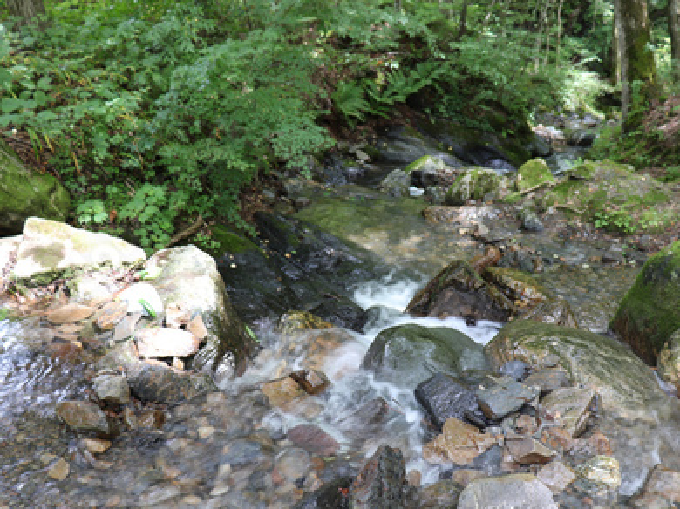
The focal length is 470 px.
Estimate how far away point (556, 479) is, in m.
3.314
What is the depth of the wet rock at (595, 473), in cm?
334.4
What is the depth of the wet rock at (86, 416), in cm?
333.2
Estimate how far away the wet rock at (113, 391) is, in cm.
359.2
